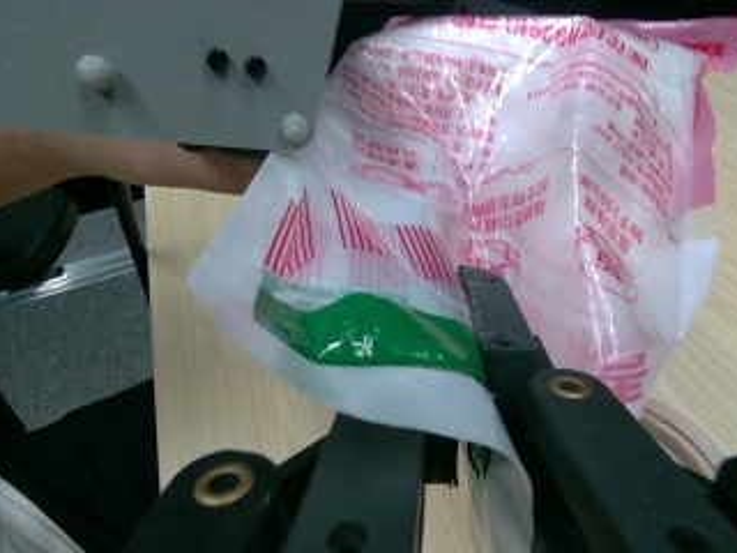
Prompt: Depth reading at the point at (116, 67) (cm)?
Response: 8.8 cm

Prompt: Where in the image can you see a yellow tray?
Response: I don't see the yellow tray anywhere in the frame.

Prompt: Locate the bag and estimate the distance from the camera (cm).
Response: (519, 197), 12.8 cm

